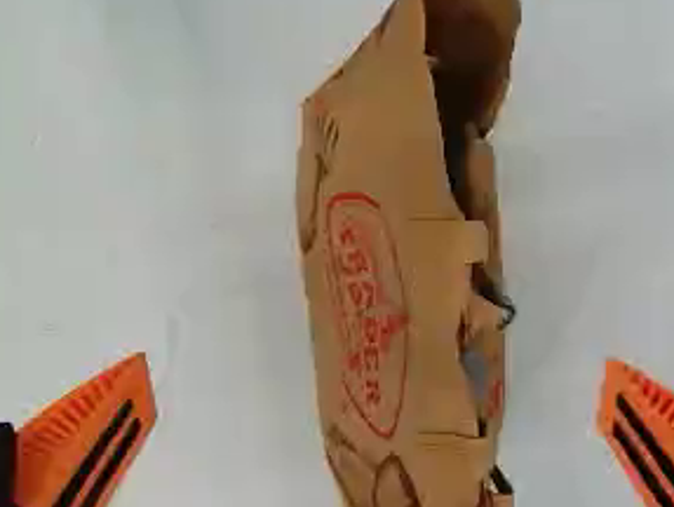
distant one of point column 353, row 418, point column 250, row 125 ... Point column 250, row 125
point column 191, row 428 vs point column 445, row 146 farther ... Point column 191, row 428
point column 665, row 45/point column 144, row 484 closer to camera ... Point column 665, row 45
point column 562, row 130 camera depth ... 0.54m
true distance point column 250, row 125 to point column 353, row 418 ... 0.32m
